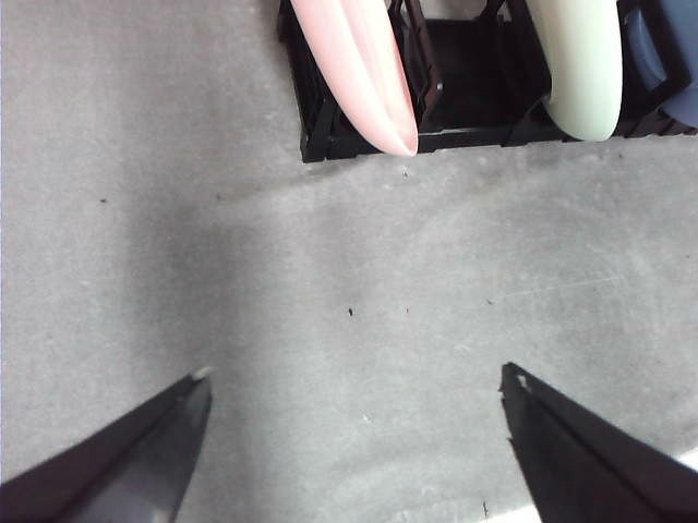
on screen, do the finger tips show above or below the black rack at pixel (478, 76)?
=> Below
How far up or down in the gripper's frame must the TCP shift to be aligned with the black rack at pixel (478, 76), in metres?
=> Up by 0.071 m
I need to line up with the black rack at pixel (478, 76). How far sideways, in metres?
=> Right by 0.101 m
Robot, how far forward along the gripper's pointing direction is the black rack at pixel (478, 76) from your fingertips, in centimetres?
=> 34.4 cm
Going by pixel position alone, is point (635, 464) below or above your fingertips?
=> Below
